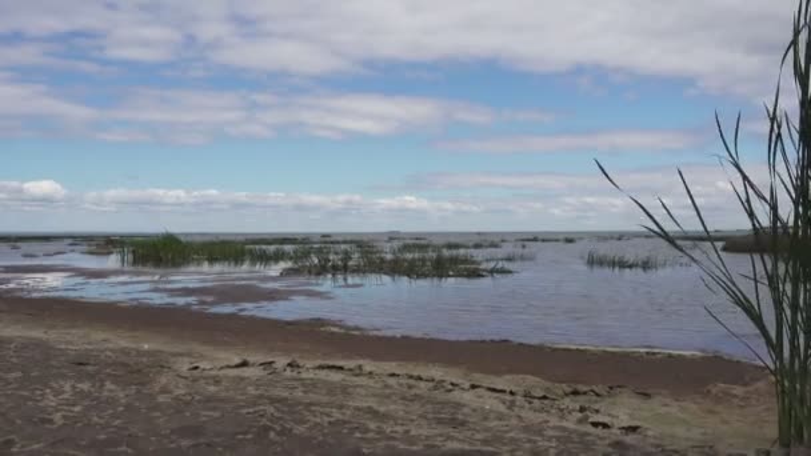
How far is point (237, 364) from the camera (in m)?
9.602
